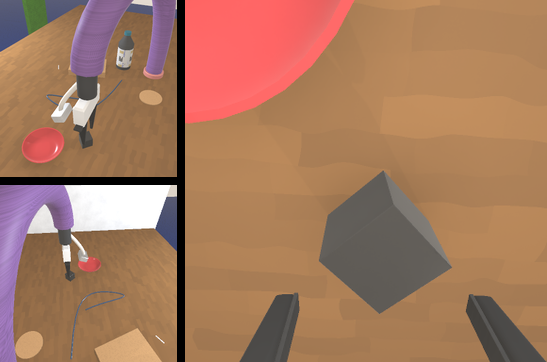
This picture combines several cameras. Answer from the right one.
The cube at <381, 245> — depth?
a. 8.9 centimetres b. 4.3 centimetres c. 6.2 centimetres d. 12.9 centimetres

a

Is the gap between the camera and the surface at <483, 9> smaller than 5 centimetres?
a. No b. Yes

a

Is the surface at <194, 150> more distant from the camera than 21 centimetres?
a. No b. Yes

a

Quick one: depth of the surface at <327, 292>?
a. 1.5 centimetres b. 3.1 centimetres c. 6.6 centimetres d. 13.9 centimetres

d

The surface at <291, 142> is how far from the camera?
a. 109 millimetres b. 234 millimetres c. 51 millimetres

a

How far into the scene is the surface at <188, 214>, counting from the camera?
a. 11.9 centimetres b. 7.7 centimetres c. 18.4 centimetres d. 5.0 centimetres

a

